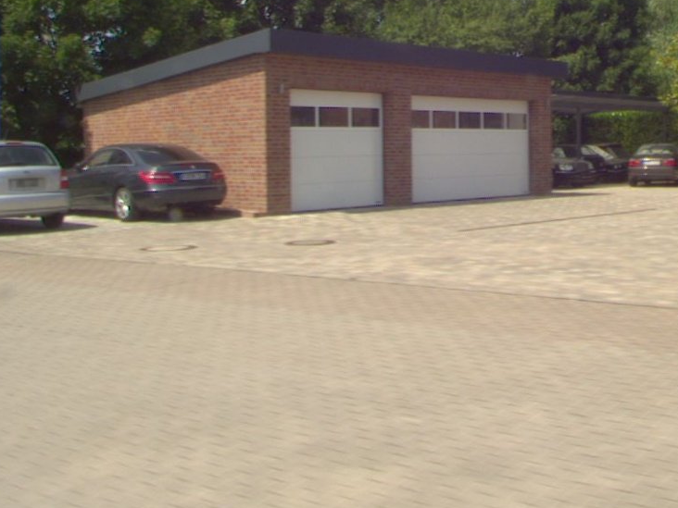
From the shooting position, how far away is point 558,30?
40187mm

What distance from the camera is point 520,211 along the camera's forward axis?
1884 centimetres

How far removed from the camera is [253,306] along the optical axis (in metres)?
8.17

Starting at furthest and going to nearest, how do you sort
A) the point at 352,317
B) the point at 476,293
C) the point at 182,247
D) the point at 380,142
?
the point at 380,142 > the point at 182,247 > the point at 476,293 > the point at 352,317

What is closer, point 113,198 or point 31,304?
point 31,304

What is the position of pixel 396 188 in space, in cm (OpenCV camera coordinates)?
(128, -137, 1965)

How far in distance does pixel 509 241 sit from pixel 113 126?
12.1m

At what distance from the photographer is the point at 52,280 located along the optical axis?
1016cm

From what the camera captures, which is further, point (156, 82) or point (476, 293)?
point (156, 82)

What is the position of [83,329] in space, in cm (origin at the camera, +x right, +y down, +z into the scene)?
(-198, 56, 759)

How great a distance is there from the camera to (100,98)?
2222 centimetres

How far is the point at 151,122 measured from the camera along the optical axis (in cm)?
2052

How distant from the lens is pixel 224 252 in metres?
12.2

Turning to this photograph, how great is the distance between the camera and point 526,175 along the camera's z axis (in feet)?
75.6

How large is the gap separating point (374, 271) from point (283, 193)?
805cm

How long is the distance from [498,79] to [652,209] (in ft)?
16.3

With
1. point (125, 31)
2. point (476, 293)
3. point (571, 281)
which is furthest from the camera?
point (125, 31)

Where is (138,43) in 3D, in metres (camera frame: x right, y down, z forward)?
(-5.06, -5.16, 23.59)

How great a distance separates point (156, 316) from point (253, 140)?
33.1 ft

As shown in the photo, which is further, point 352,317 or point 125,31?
point 125,31

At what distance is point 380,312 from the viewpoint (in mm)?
7638

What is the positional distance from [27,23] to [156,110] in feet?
14.8

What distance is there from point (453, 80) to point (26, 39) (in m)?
10.2
